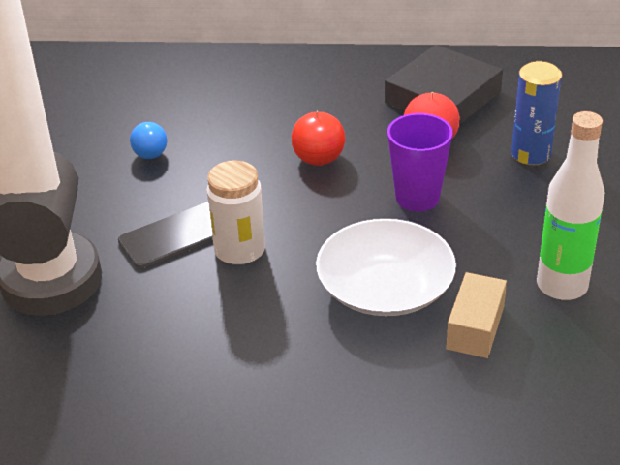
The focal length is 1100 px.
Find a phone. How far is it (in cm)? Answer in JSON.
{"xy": [168, 236], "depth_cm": 137.0}
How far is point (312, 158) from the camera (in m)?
1.46
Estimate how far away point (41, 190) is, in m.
1.20
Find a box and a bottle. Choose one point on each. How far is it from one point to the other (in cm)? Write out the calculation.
Box: at (476, 315), depth ~ 119.6 cm
Bottle: at (573, 214), depth ~ 119.0 cm
Gap in the image plane ~ 15.1 cm
Depth gap = 119.6 - 119.0 = 0.6 cm
Distance = sqrt(gap in the image plane**2 + depth gap**2) = sqrt(15.1**2 + 0.6**2) = 15.1 cm
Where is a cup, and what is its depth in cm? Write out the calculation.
Position in the image: (418, 165)
Edges: (419, 113), (419, 210)
Apparent size = 210 - 113 = 97 px
Actual size ~ 12.3 cm
Depth = focal length * actual size / apparent size = 1100 * 12.3 / 97 = 139.5 cm
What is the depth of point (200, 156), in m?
1.51
